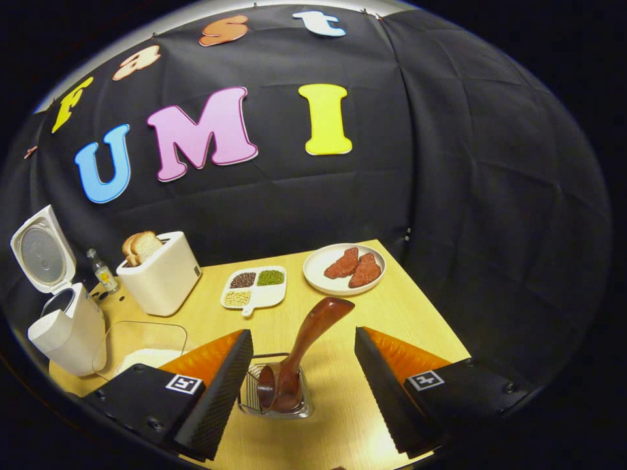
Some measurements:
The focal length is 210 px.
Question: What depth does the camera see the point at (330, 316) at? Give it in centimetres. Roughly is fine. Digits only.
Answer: 16

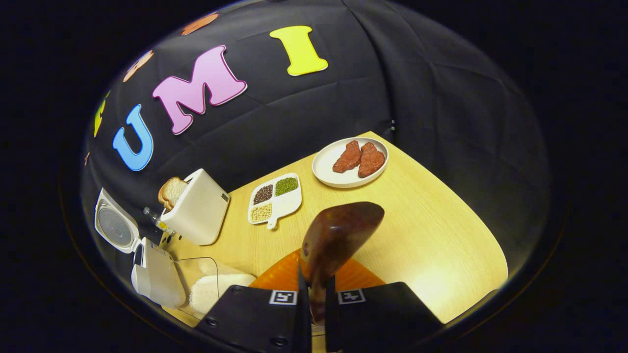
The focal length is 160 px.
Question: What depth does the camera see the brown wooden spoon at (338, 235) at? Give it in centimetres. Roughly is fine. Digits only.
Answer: 6

